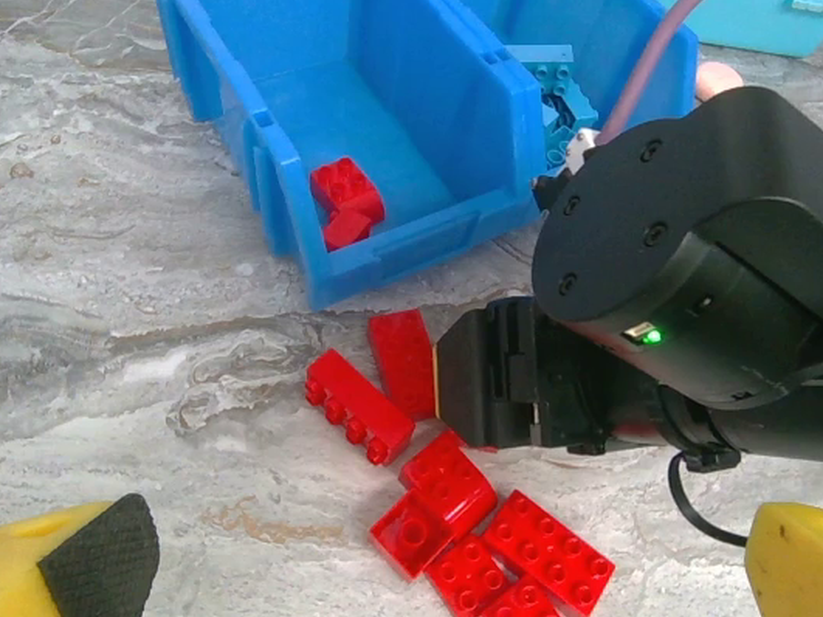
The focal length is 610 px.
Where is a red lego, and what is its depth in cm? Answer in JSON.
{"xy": [524, 535], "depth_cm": 31.1}
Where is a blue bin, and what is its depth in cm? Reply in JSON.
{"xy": [324, 50], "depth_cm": 48.9}
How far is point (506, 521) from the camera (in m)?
0.31
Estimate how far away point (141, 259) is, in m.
0.38
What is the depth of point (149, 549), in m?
0.09
